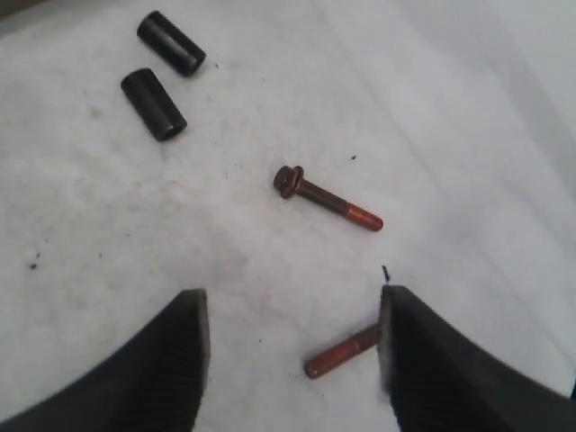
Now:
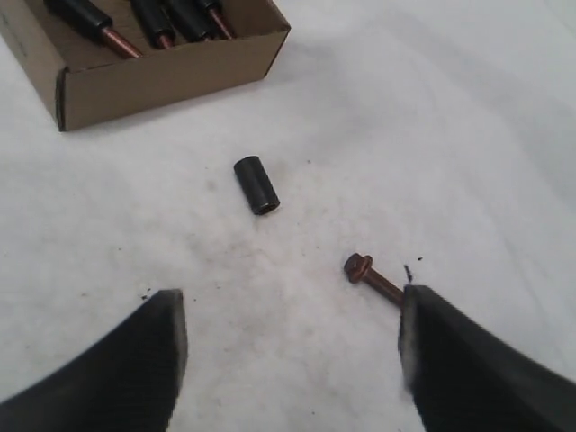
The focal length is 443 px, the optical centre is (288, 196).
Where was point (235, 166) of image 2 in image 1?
[122, 84]
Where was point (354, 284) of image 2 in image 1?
[287, 199]
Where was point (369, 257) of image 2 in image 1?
[300, 168]
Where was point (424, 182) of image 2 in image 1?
[351, 70]
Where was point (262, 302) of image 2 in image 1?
[185, 241]
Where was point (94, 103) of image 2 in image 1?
out of view
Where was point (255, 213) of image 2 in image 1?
[158, 140]
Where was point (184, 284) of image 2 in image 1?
[84, 239]
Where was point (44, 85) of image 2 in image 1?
out of view
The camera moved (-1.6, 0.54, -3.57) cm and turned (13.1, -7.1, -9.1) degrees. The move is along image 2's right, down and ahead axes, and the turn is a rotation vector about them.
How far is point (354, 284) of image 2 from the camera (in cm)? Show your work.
In image 1: (287, 199)
Lens distortion: small
With the camera's turn undone = (287, 199) rotated by (-13.1, 7.1, 9.1) degrees = (334, 307)
Parallax in y = 307 - 284 = 23 px
Pixels from centre = 307 - 196 = 111 px
Depth = (focal length * move down - pixels from centre * move ahead) / parallax = (443 * 0.54 - 111 * (-3.57)) / 23 = (239.22 - (-396.27)) / 23 = 635.49 / 23 = 27.6 cm
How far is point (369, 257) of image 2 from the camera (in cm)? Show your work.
In image 1: (300, 168)
Lens distortion: small
With the camera's turn undone = (300, 168) rotated by (-13.1, 7.1, 9.1) degrees = (352, 277)
Parallax in y = 277 - 257 = 20 px
Pixels from centre = 277 - 196 = 81 px
Depth = (focal length * move down - pixels from centre * move ahead) / parallax = (443 * 0.54 - 81 * (-3.57)) / 20 = (239.22 - (-289.17)) / 20 = 528.39 / 20 = 26.4 cm
